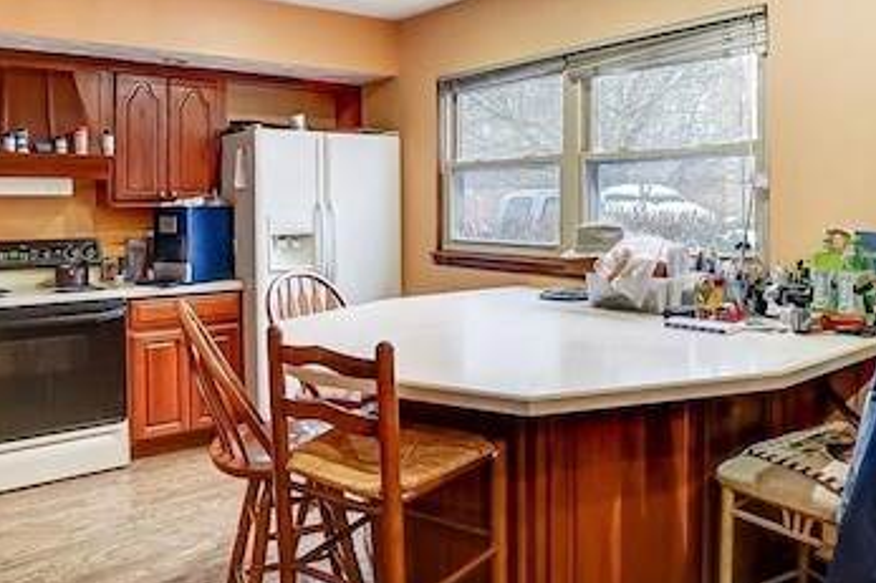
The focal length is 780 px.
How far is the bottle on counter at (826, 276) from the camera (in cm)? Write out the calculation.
Edge pixels: (826, 229), (826, 313)
True size ≈ 27.5 cm
Size in pixels = 313 - 229 = 84 px
Depth = focal length × true size / size in pixels = 780 × 27.5 / 84 = 255.4 cm
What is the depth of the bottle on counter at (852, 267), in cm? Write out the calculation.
Edge pixels: (854, 233), (860, 310)
True size ≈ 24.8 cm
Size in pixels = √((860 - 854)² + (310 - 233)²) = 77 px
Depth = focal length × true size / size in pixels = 780 × 24.8 / 77 = 251.2 cm
